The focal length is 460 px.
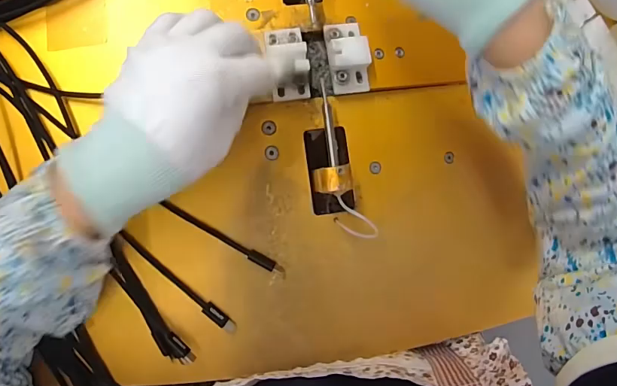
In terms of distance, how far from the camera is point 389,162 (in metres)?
0.330

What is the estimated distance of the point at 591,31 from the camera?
0.301 m

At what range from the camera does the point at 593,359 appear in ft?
0.704

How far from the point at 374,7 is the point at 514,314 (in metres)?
0.281

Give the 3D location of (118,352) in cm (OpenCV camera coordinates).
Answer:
(-13.6, 11.8, 30.3)

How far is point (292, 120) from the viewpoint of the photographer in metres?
0.319

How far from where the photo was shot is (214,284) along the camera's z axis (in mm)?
314

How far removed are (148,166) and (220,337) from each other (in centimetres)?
15.5

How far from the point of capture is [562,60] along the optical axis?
19.7cm

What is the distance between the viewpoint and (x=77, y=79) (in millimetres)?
301

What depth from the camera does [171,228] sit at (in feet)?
1.022

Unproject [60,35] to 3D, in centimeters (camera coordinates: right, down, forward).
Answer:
(-18.5, -11.9, 29.7)

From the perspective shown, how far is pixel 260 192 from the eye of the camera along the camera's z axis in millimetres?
319

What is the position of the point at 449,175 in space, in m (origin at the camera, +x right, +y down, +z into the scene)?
(0.107, -0.013, 0.340)
